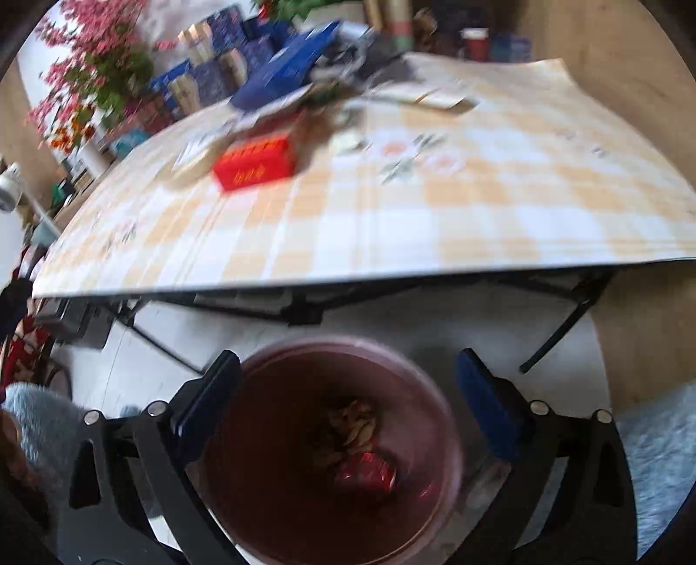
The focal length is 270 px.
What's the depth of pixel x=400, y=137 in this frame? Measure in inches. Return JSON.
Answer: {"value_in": 7.2}
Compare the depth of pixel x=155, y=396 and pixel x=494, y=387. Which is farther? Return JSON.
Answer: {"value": "pixel x=155, y=396"}
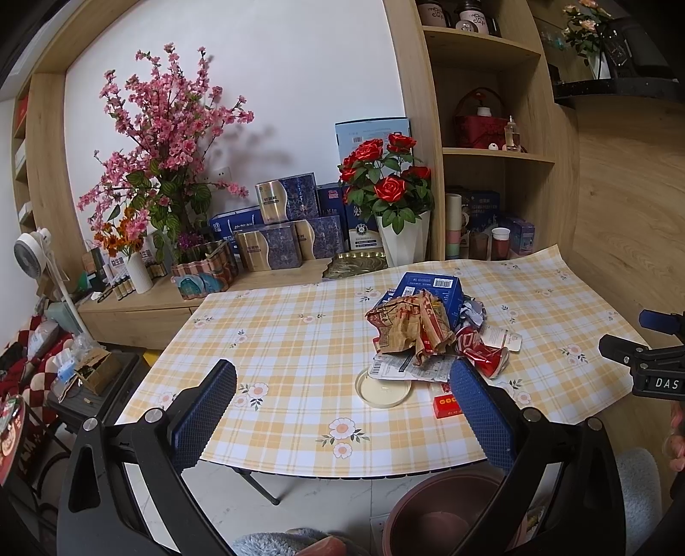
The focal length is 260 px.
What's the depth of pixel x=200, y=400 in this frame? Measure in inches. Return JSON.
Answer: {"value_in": 3.0}
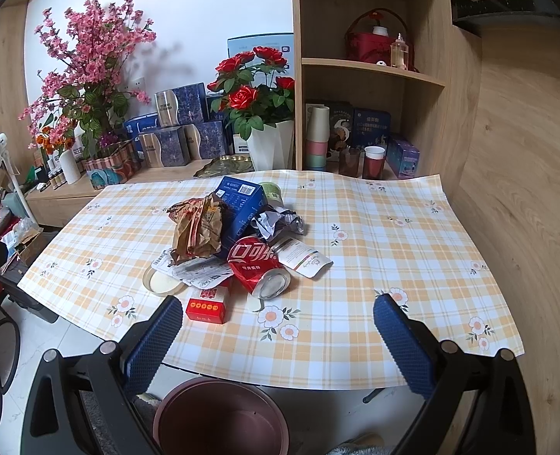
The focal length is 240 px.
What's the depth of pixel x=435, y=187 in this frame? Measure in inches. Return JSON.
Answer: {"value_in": 24.5}
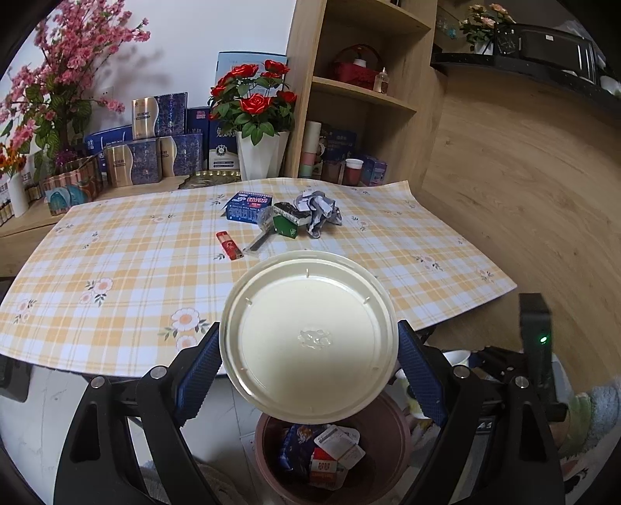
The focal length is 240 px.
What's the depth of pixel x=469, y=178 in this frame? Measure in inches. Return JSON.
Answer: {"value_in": 25.8}
